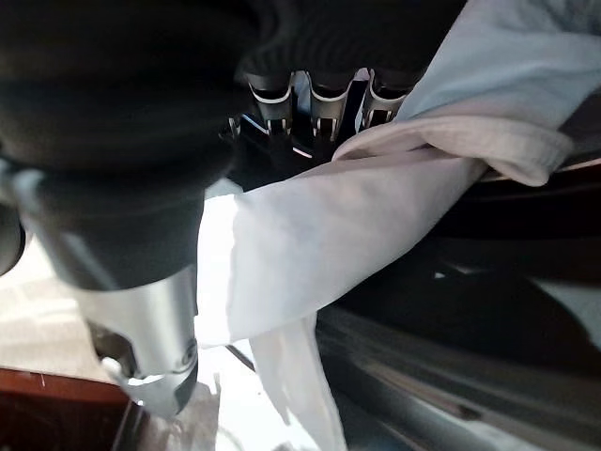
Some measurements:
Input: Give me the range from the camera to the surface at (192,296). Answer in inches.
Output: 3.1 inches
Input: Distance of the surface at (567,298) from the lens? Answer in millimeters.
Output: 112 millimeters
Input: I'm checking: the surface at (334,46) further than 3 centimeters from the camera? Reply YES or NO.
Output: YES
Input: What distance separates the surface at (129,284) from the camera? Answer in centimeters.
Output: 6.7 centimeters
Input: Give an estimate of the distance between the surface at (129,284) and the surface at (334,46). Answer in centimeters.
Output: 7.1 centimeters
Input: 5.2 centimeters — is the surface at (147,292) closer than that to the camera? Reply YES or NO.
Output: NO
